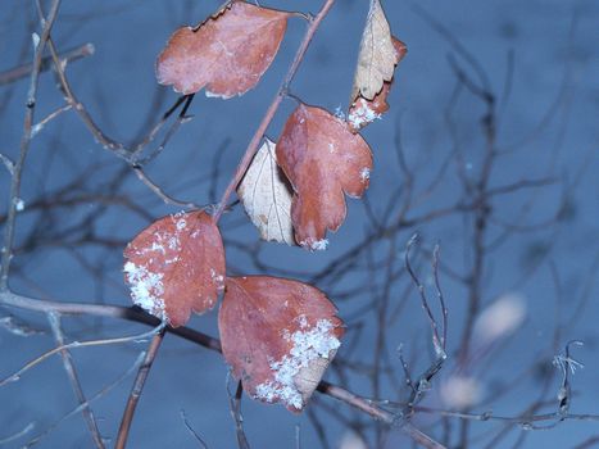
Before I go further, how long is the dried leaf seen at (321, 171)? Roughly 2.3 cm.
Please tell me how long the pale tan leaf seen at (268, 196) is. I'd guess 1.7 cm.
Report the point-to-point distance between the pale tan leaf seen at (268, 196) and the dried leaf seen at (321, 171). Looks like 1.6 cm.
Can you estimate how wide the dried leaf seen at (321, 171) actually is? 1.4 cm, roughly.
